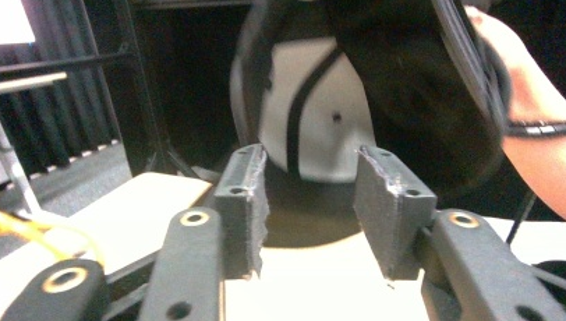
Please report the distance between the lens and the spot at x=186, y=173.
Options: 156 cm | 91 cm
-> 156 cm
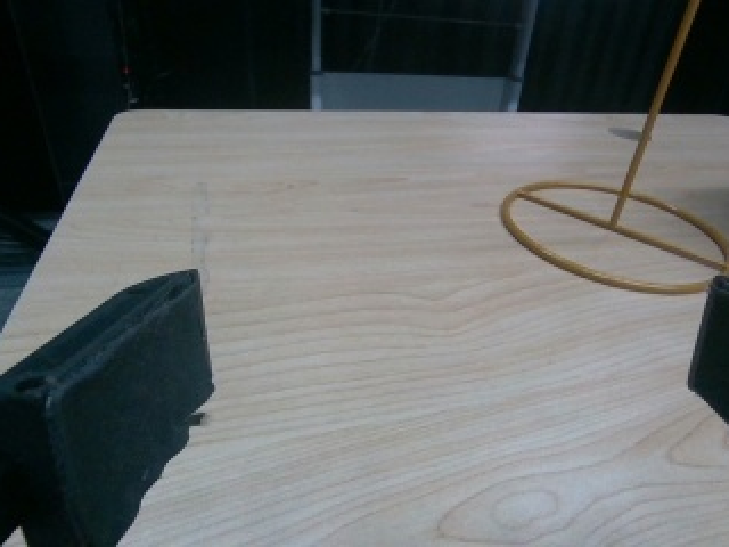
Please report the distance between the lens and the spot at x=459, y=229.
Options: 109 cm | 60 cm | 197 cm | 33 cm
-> 33 cm
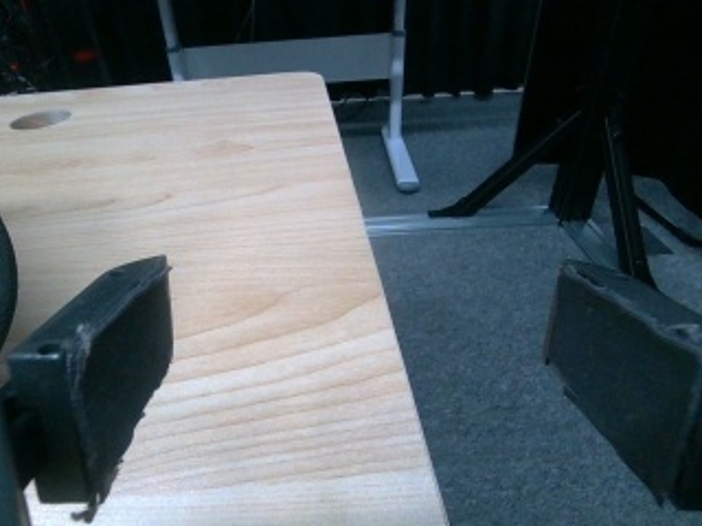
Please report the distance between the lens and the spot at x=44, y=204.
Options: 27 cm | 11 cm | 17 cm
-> 27 cm
